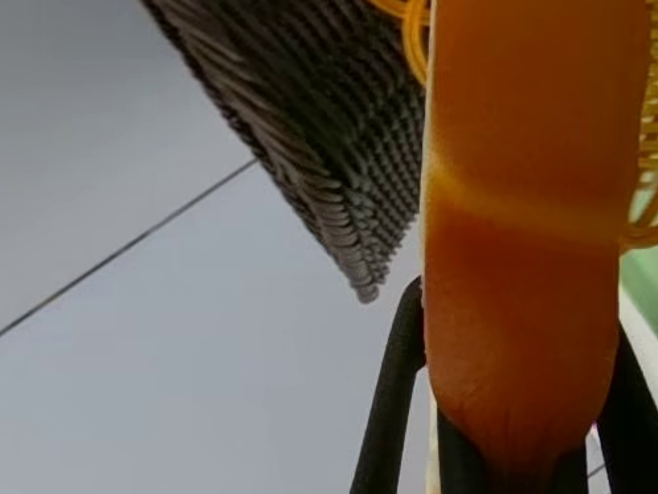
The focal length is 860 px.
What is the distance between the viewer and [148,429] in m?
0.76

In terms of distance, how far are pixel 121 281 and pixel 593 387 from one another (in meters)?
0.73

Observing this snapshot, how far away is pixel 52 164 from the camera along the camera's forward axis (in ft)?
1.96

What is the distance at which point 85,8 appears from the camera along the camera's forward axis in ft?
1.58

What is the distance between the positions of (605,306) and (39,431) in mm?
749

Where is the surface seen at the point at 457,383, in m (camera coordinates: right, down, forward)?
(0.014, 0.015, 0.093)

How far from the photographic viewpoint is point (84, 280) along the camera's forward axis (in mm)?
789

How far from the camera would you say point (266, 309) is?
0.78m

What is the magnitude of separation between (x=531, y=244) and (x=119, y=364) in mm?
722

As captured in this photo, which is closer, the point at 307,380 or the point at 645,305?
the point at 645,305

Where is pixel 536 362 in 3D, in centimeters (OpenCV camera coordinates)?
(2.3, 1.2, 9.1)

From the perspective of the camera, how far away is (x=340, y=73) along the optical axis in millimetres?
283

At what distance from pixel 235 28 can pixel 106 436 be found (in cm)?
56.6

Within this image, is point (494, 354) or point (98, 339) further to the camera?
point (98, 339)

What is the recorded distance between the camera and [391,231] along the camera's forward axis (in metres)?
0.44

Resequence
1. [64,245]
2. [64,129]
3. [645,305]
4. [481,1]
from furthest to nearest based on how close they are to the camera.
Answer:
[64,245] → [64,129] → [645,305] → [481,1]

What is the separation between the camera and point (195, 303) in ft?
2.56

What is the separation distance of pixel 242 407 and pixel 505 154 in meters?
0.70

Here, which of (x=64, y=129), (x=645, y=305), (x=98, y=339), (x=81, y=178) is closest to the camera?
(x=645, y=305)

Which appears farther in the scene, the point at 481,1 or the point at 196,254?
the point at 196,254

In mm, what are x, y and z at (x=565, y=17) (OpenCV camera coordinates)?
(22, -21, 81)

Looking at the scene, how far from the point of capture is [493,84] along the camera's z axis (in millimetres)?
83
